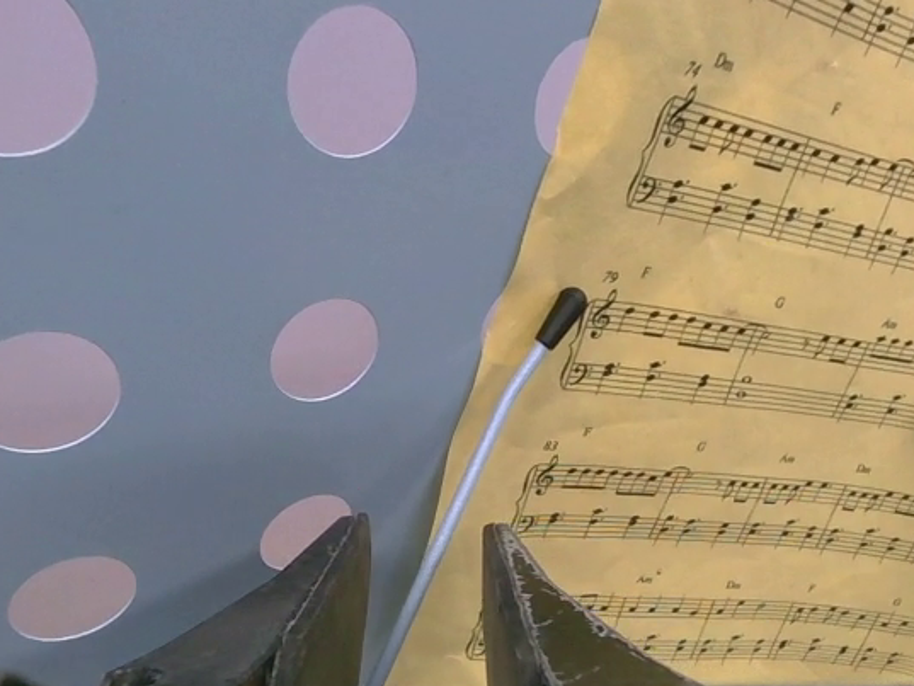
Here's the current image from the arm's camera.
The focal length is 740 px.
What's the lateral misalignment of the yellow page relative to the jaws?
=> Right: 9.4 centimeters.
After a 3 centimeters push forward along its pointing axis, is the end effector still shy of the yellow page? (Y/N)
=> Y.
